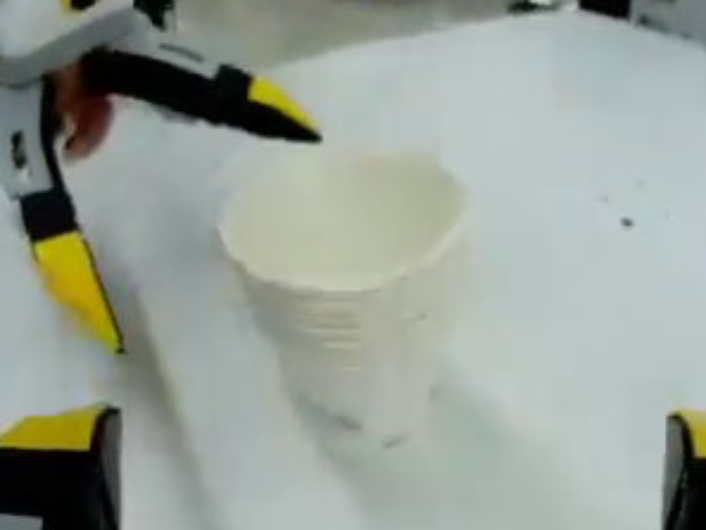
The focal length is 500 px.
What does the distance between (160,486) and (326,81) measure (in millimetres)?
500

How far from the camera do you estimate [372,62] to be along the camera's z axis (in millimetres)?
627

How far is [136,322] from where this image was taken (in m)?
0.28

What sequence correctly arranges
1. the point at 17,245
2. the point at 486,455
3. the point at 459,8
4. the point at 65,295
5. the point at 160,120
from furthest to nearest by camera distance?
the point at 459,8, the point at 160,120, the point at 17,245, the point at 486,455, the point at 65,295

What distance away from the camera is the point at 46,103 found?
19.0 centimetres

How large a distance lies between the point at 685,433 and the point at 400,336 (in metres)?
0.09

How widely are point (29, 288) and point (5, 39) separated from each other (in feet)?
0.69

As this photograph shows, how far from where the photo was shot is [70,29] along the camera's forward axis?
17.4 centimetres

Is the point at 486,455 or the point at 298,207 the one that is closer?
the point at 298,207

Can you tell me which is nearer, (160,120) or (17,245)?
(17,245)

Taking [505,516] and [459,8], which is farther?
[459,8]

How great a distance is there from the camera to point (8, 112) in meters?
0.17

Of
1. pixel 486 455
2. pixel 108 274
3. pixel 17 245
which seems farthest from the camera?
pixel 17 245

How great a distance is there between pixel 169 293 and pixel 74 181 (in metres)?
0.23

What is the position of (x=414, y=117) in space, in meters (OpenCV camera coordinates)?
(0.060, -0.143, 0.472)

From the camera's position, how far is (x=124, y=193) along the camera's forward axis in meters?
0.41

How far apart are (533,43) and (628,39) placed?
0.20 meters

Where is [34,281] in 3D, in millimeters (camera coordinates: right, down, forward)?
(-232, 20, 316)

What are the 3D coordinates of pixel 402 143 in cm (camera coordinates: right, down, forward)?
(4.4, -10.6, 43.1)

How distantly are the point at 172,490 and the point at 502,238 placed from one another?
241mm

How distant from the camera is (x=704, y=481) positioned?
0.07 m

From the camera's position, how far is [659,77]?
542 millimetres

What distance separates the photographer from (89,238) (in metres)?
0.35
